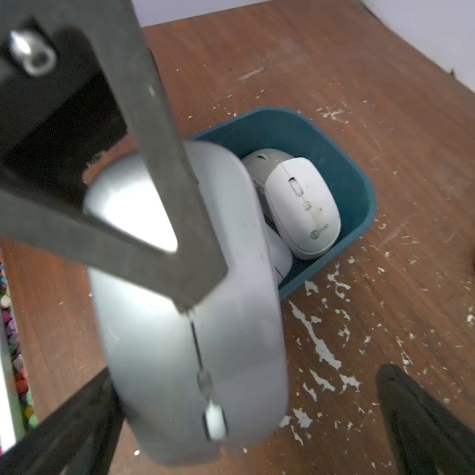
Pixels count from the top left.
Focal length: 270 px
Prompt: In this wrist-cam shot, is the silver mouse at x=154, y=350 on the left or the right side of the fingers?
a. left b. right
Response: a.

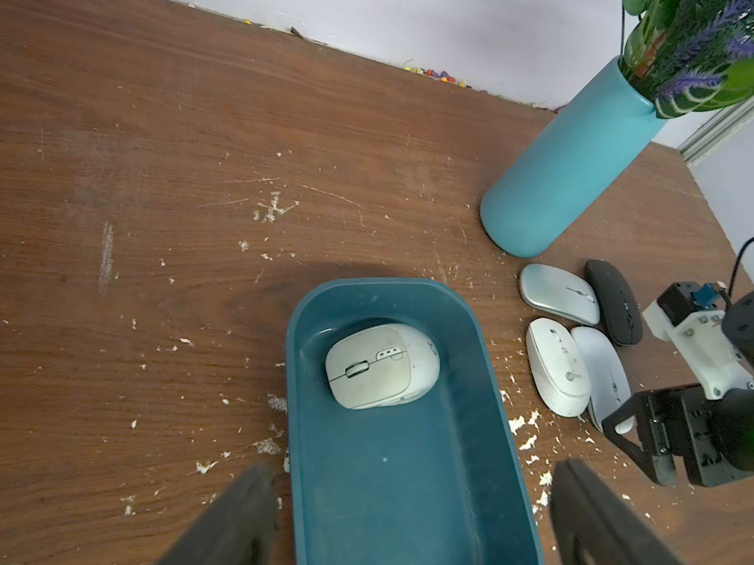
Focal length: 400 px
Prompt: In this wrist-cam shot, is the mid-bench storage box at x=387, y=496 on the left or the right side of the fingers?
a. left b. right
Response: a.

